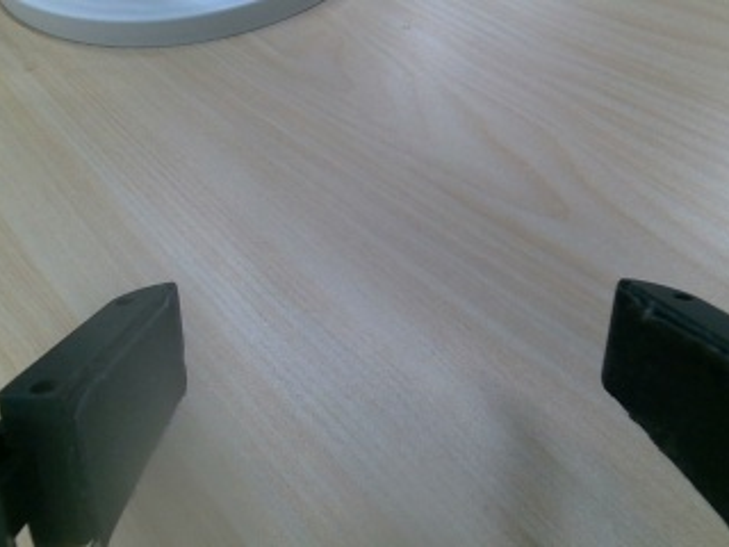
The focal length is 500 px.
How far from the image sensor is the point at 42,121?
187 millimetres

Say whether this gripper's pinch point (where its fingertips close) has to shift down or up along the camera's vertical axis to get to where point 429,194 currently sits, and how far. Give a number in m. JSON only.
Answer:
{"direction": "up", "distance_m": 0.033}

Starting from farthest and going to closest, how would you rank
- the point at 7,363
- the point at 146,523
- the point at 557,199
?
the point at 557,199
the point at 7,363
the point at 146,523

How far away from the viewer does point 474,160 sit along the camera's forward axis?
0.568ft

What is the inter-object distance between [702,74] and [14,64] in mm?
281

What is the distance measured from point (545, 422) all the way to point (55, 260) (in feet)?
0.50

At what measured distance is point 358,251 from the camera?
0.15 m

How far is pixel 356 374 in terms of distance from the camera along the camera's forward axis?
0.13 m

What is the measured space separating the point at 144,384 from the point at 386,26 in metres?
0.19

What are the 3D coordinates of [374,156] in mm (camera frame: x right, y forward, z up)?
(4, 175, 41)

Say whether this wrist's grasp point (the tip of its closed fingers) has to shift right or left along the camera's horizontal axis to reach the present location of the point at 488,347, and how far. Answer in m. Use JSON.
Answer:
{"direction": "right", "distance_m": 0.029}

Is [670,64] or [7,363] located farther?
[670,64]

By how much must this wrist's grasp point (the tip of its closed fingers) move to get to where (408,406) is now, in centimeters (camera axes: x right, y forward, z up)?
(0.6, 1.7, -2.8)

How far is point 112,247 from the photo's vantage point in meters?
0.16

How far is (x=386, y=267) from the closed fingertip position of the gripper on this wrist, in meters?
0.04

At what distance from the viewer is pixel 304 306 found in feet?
0.47

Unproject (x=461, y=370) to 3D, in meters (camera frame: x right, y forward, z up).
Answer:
(0.026, 0.134, -0.026)

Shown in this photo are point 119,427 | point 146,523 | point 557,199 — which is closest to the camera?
point 119,427

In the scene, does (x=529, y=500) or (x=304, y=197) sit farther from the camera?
(x=304, y=197)

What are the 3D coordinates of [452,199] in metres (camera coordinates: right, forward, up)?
(0.029, 0.165, 0.024)

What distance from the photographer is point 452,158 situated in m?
0.17

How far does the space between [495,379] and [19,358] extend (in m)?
0.13

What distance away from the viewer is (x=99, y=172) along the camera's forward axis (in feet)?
0.57

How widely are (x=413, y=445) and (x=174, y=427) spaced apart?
2.42 inches

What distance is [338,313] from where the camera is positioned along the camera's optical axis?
14.3 centimetres

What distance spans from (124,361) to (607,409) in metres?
0.12

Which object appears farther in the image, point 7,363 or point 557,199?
point 557,199
